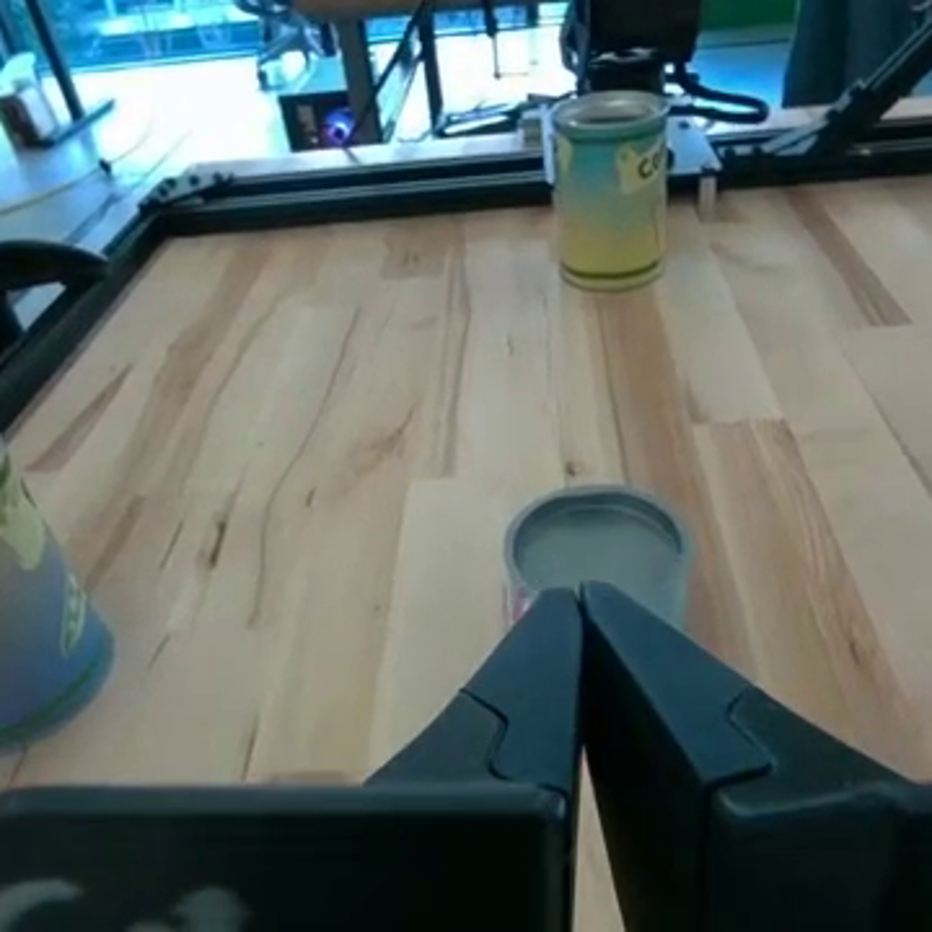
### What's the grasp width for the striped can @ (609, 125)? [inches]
I'd put it at 2.6 inches.

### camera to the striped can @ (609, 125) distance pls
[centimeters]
It's about 45.9 centimeters away.

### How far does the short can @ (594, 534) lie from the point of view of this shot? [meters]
0.306 meters from the camera.

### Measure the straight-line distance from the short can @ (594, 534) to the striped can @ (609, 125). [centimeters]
~26.4 centimeters

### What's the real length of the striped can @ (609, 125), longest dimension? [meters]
Around 0.114 meters, longest side.

